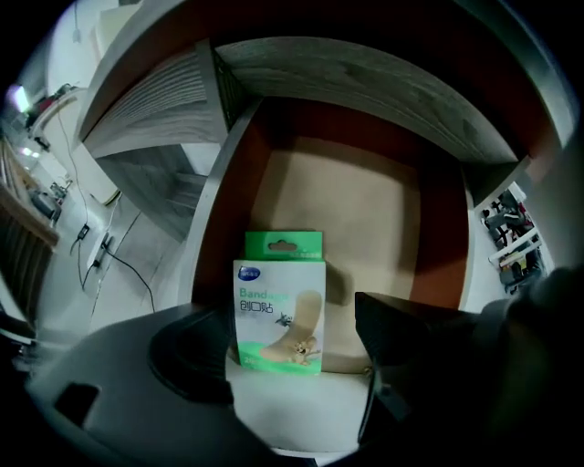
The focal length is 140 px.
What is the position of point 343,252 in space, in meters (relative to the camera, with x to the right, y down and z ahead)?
(0.046, 0.019, 0.120)

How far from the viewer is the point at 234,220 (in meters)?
0.105

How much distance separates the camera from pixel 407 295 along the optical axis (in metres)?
0.109

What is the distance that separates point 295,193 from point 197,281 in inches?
4.26

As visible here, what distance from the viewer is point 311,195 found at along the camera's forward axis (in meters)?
0.130

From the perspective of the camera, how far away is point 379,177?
127 millimetres

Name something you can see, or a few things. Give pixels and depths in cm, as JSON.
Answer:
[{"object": "upright box", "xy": [278, 309], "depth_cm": 9.0}, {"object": "drawer", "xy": [387, 213], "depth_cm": 12.1}]

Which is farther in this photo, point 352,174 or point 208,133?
point 352,174

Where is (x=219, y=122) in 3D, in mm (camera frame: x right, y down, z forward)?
(-54, -79, 78)

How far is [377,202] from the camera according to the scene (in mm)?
124

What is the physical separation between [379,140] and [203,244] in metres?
0.179

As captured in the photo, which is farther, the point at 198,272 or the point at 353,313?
the point at 353,313

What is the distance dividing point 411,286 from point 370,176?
0.122 m

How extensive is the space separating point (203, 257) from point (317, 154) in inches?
5.59

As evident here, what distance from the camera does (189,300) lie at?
0.220ft

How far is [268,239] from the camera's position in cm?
10.6

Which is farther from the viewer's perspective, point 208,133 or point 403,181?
point 403,181

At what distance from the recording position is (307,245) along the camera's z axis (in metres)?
0.105
